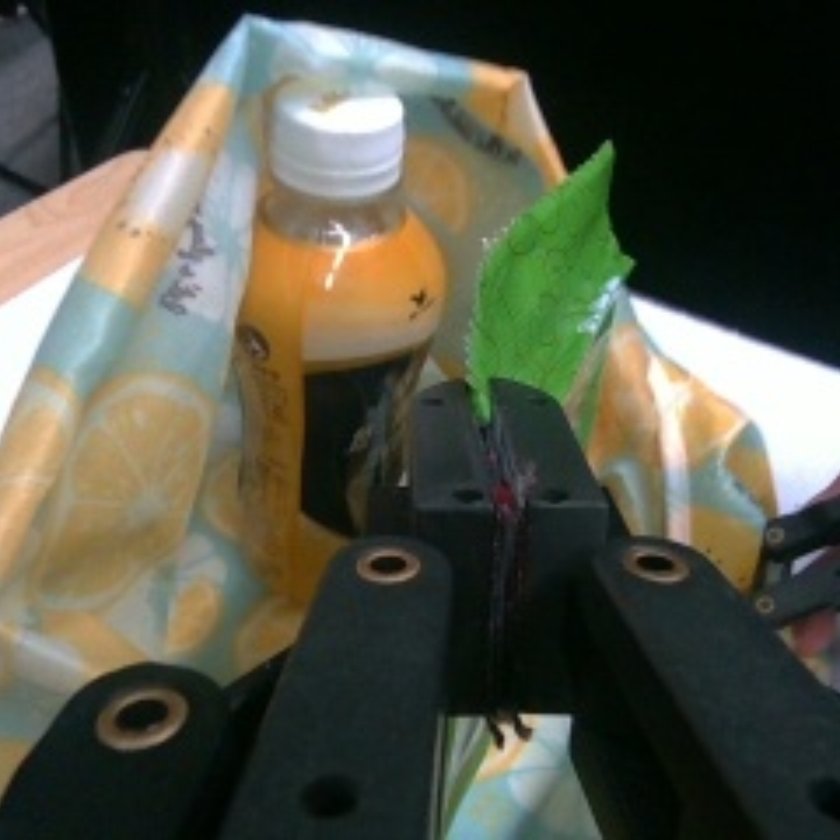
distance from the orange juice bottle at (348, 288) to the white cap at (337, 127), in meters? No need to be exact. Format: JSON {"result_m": 0.04}
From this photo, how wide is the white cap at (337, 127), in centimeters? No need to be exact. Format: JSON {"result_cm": 3}
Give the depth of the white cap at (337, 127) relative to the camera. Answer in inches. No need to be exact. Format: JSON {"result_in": 6}
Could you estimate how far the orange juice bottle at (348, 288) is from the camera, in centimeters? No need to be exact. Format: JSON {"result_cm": 18}
